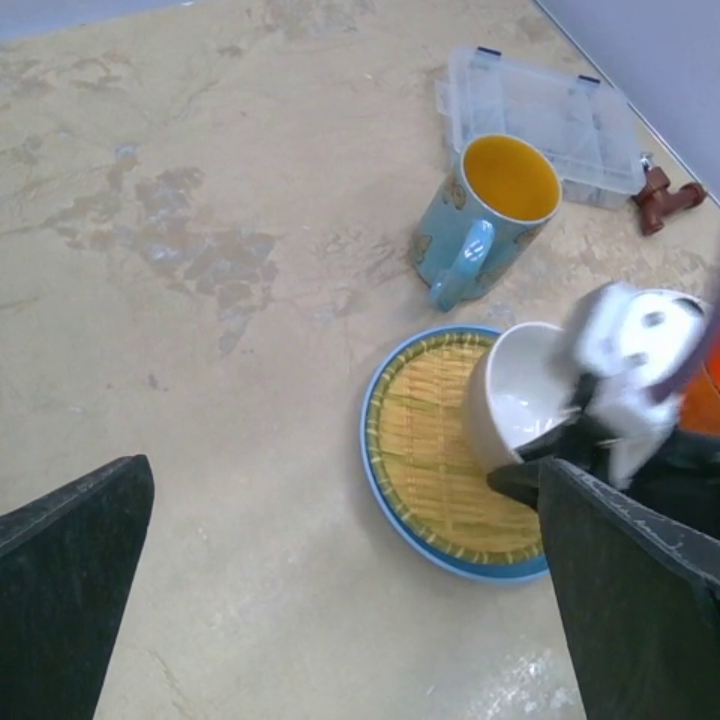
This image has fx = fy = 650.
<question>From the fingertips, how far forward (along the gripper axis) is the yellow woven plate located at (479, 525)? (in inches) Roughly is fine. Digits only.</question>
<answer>6</answer>
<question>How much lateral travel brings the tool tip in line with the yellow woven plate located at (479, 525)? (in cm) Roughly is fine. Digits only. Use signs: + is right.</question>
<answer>8</answer>
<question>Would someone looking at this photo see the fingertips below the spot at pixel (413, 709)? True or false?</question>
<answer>False</answer>
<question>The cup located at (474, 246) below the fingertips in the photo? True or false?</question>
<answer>False</answer>
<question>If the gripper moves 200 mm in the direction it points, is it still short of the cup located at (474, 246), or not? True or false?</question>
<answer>True</answer>
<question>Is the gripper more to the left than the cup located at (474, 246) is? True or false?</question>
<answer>True</answer>
